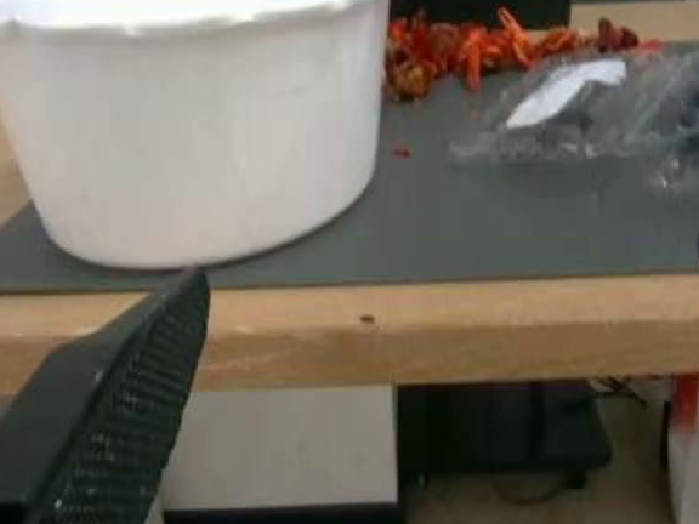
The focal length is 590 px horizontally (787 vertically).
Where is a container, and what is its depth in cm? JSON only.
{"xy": [189, 106], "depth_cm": 24.4}
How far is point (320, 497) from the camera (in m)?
1.154
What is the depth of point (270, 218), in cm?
27.9
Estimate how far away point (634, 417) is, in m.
1.368
